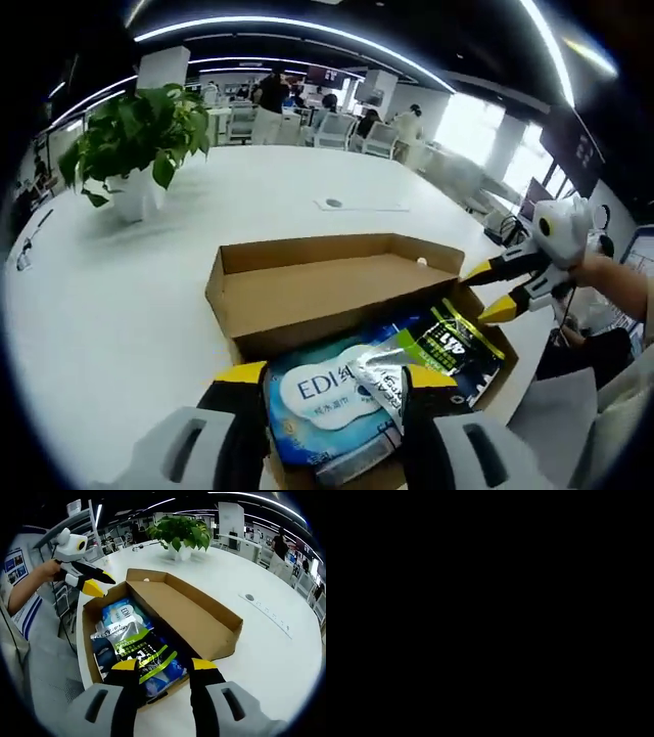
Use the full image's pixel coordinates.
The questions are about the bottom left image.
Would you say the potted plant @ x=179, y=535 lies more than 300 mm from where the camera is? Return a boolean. True
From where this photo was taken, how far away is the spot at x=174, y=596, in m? ~0.293 m
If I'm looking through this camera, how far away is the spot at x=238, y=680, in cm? ~14.9 cm
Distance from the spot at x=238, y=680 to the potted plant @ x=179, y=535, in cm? ~61.1 cm
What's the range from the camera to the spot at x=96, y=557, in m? ~1.633 m
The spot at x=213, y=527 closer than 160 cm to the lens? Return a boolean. False
